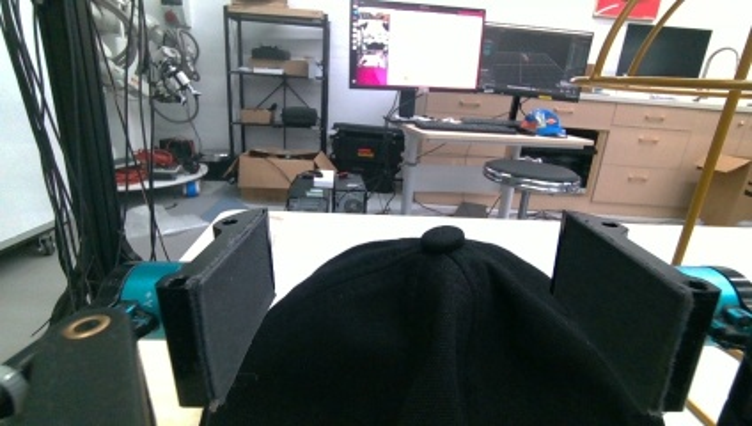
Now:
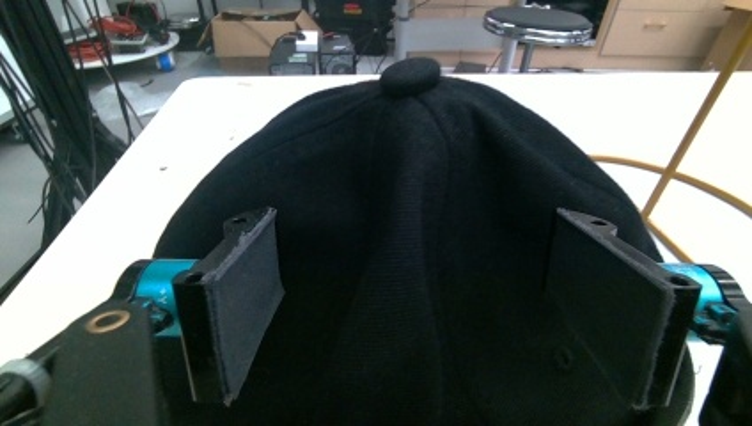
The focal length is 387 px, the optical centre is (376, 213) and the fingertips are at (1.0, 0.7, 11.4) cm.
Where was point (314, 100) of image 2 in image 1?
[366, 249]
